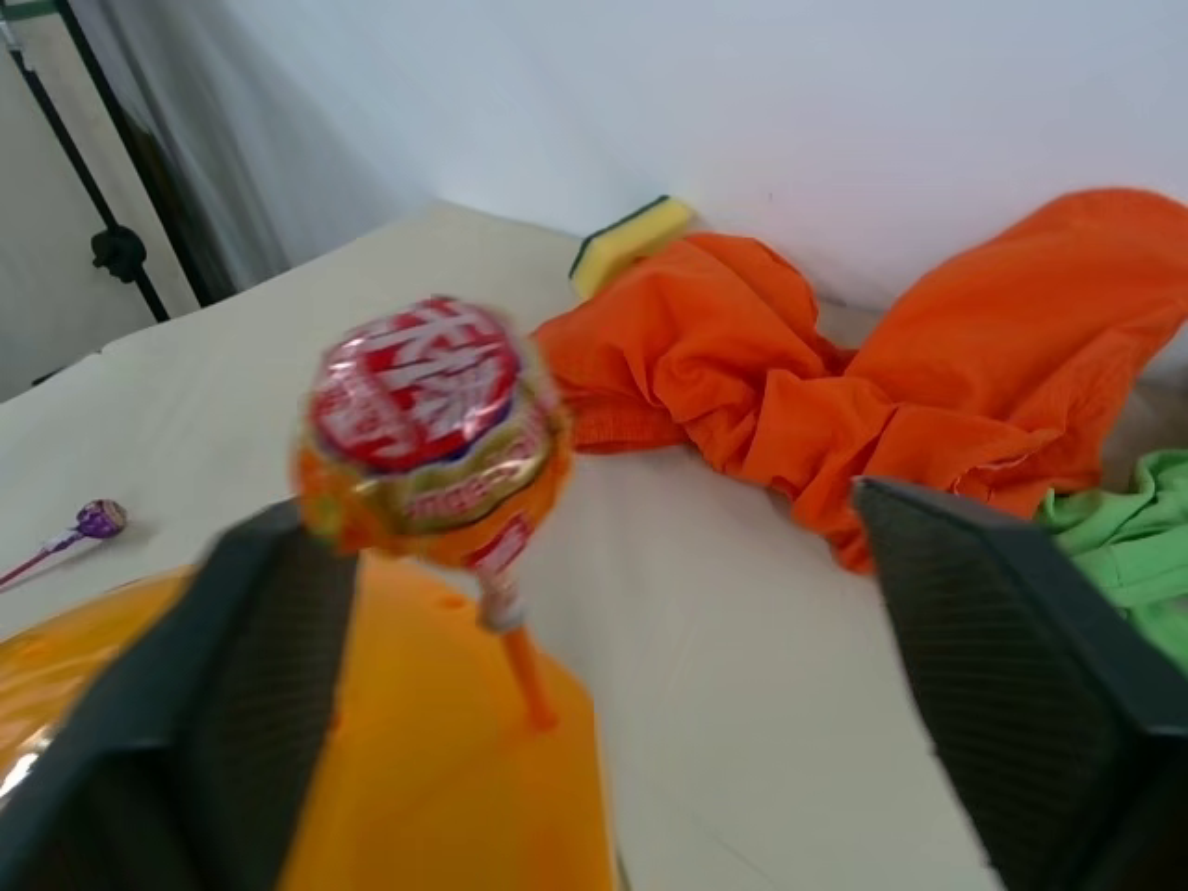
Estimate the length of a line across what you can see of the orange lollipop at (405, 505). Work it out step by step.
True size ≈ 2.5 cm
Opposite edges: (299, 499), (547, 515)
Size in pixels = √((547 - 299)² + (515 - 499)²) = 249 px
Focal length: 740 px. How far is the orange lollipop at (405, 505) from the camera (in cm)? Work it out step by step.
Depth = focal length · true size / size in pixels = 740 · 2.5 / 249 = 7.4 cm
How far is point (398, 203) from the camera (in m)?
0.91
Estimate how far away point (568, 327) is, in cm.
46.0
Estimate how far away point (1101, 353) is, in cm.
36.8
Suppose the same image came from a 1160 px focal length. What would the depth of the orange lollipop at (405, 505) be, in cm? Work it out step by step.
Depth = focal length · true size / size in pixels = 1160 · 2.5 / 249 = 11.6 cm
